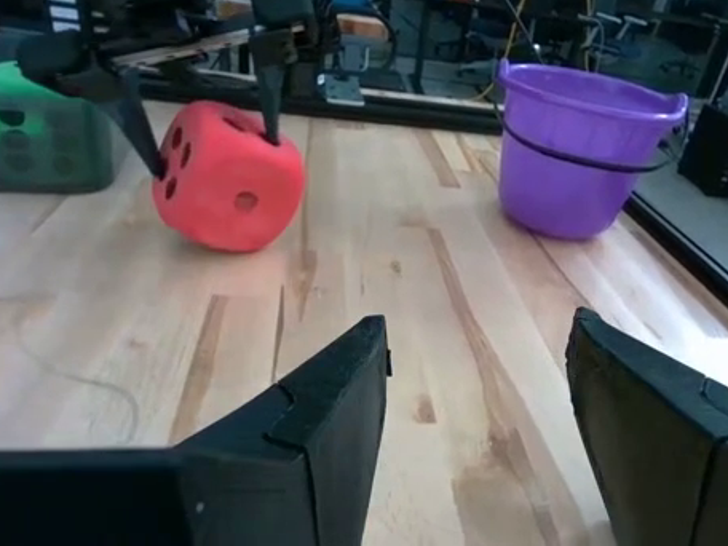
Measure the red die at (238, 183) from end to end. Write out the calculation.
True size ≈ 10.2 cm
Edges: (161, 154), (298, 206)
Size in pixels = √((298 - 161)² + (206 - 154)²) = 147 px
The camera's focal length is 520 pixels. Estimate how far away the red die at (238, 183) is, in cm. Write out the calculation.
Depth = focal length · true size / size in pixels = 520 · 10.2 / 147 = 36.1 cm
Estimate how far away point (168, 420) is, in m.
0.25
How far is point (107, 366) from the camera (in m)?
0.28
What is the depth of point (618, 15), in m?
4.38
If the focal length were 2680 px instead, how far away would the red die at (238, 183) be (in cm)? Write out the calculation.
Depth = focal length · true size / size in pixels = 2680 · 10.2 / 147 = 186.0 cm
